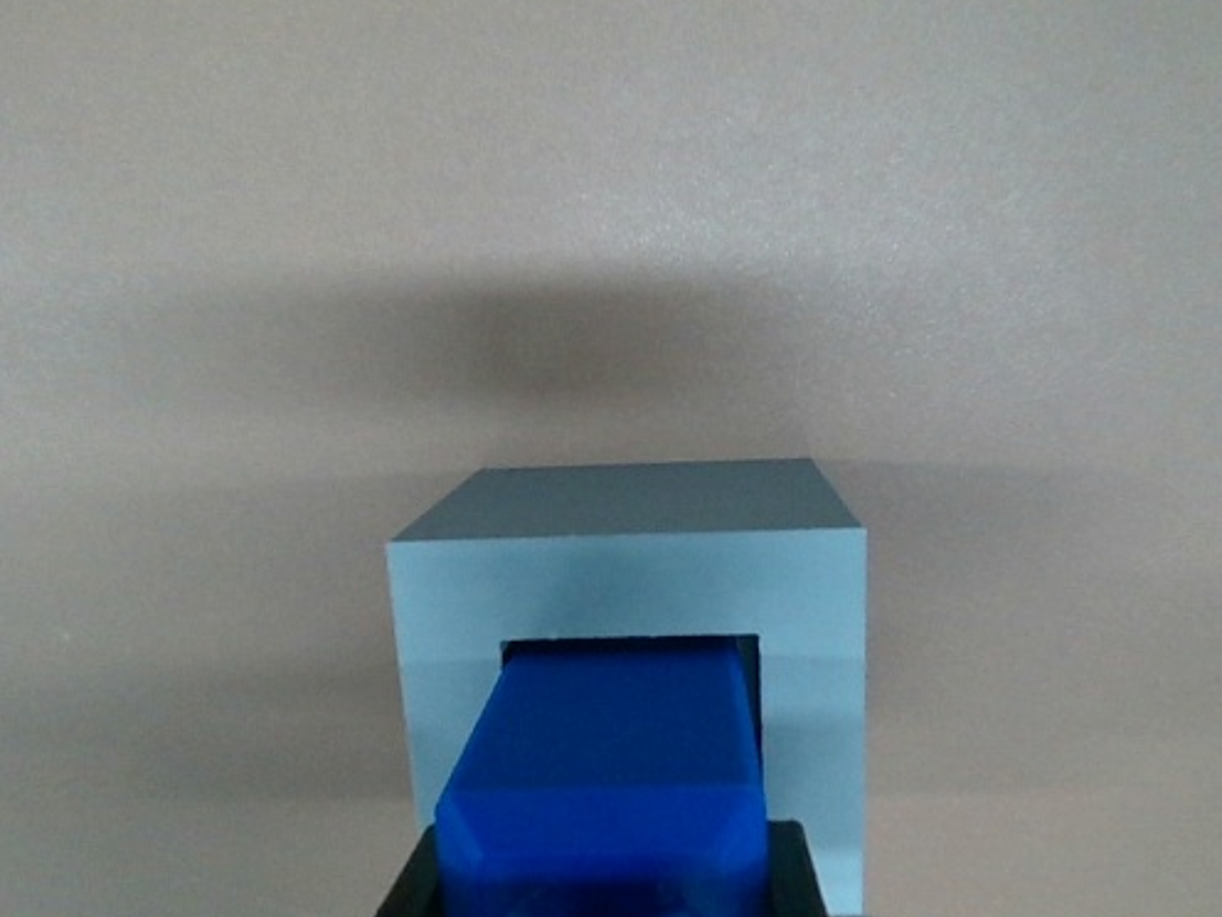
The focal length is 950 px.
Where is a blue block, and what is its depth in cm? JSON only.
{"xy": [602, 819], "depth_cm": 13.2}
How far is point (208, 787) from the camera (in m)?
0.275
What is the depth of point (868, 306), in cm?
24.6
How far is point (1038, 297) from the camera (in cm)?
24.5
